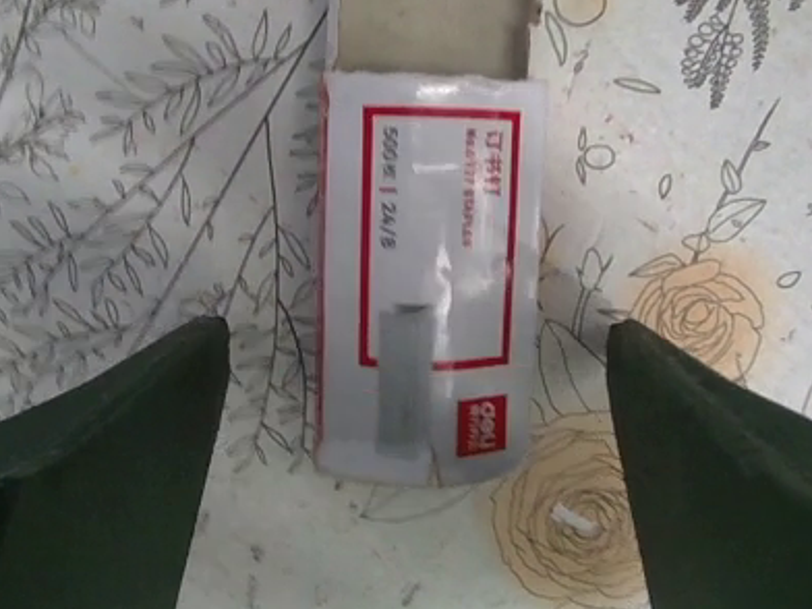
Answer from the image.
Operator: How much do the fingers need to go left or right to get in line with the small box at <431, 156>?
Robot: 0.004 m to the right
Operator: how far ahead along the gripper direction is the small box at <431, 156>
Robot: 0.011 m
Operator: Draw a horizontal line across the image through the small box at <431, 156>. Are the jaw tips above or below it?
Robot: below
